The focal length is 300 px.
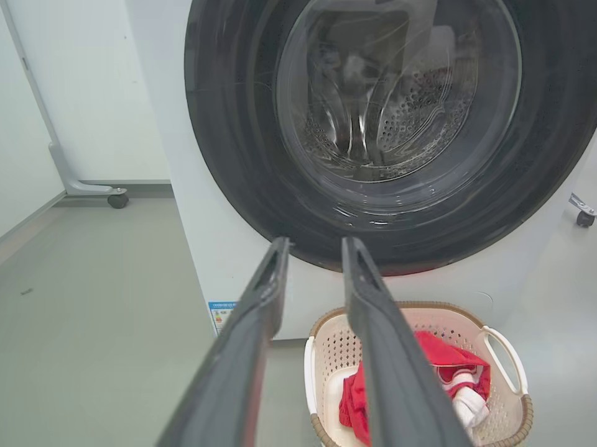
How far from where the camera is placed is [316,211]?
0.439 meters

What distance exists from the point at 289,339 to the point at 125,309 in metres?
0.397

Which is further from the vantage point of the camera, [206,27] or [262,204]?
[262,204]

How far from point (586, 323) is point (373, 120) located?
713mm

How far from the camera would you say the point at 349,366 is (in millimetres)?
552

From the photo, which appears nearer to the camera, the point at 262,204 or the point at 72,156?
the point at 262,204

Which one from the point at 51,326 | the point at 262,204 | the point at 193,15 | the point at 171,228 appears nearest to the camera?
the point at 193,15

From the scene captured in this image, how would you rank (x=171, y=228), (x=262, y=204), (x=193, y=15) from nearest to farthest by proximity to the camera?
1. (x=193, y=15)
2. (x=262, y=204)
3. (x=171, y=228)

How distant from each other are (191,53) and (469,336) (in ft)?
1.881

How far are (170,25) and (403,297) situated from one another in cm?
52.4

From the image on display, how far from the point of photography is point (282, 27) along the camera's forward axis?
320mm

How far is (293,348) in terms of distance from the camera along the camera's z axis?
63.0 cm

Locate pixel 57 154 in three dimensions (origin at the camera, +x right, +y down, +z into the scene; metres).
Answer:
(-0.869, -0.248, 1.120)

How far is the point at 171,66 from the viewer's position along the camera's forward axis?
0.350m

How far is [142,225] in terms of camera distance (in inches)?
40.44

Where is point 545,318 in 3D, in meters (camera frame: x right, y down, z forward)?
(0.577, 0.223, 0.659)

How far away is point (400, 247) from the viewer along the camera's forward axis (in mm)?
452

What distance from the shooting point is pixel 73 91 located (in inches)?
40.84

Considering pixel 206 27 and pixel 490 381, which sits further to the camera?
pixel 490 381

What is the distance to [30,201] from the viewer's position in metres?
1.016

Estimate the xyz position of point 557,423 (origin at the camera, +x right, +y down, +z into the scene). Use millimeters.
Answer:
(453, 350, 472)

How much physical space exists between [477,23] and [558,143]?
185 millimetres

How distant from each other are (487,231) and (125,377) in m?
0.693
